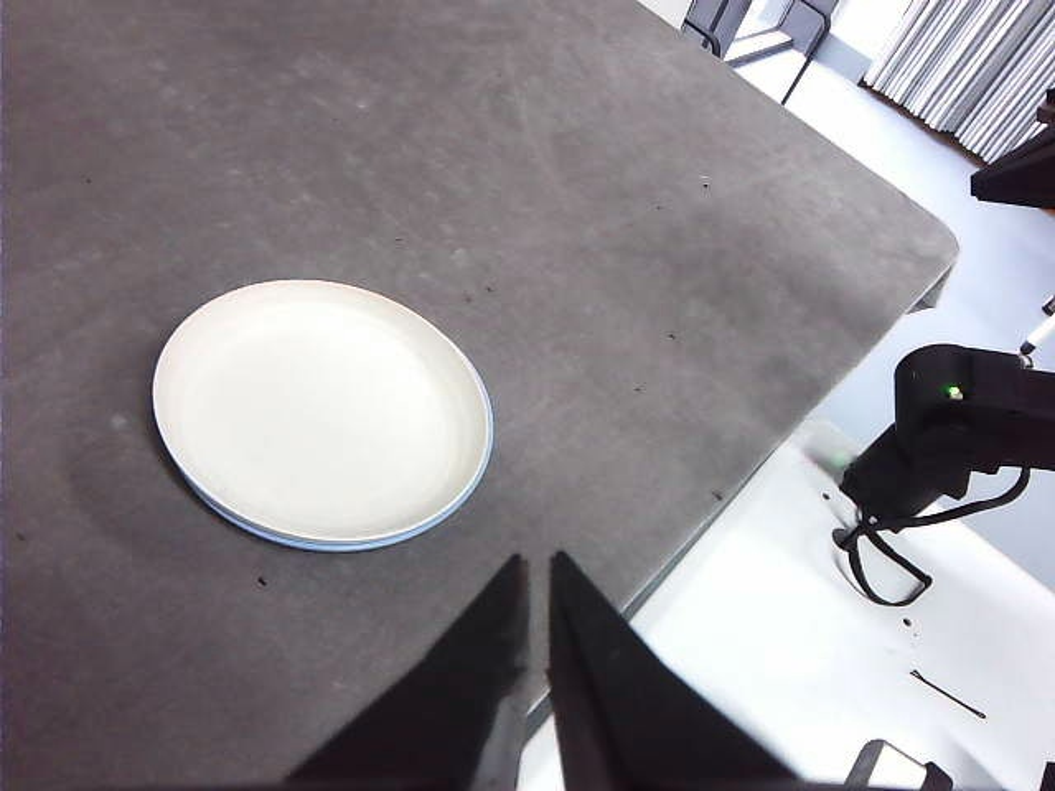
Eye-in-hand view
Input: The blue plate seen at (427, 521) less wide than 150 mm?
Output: Nope
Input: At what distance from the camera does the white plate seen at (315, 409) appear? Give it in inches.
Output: About 19.2 in.
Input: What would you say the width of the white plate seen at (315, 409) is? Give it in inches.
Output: 8.2 in, roughly.
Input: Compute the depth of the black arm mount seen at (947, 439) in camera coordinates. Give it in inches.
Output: Roughly 19.8 in.
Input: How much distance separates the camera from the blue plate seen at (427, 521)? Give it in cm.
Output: 45.7 cm from the camera.
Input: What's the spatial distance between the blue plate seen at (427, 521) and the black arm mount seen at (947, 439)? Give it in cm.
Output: Best guess: 34.7 cm.
